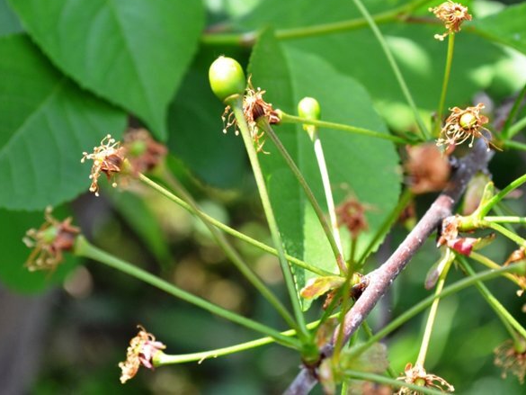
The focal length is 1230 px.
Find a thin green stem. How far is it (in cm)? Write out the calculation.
Position in the image: (270, 218)
Endpoints: (236, 101), (306, 336)
Size in pixels = sqrt((306 - 236)**2 + (336 - 101)**2) = 245 px
Actual size ~ 3.1 cm
Distance = focal length * actual size / size in pixels = 1230 * 3.1 / 245 = 15.6 cm
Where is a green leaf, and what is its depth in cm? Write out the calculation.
Position in the image: (338, 147)
Endpoints: (270, 31), (347, 253)
Size in pixels = sqrt((347 - 270)**2 + (253 - 31)**2) = 235 px
Actual size ~ 3.9 cm
Distance = focal length * actual size / size in pixels = 1230 * 3.9 / 235 = 20.4 cm
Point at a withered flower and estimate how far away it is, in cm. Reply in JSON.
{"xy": [253, 114], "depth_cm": 17.0}
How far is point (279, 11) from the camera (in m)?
0.251
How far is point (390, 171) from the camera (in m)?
0.200
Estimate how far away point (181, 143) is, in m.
0.265
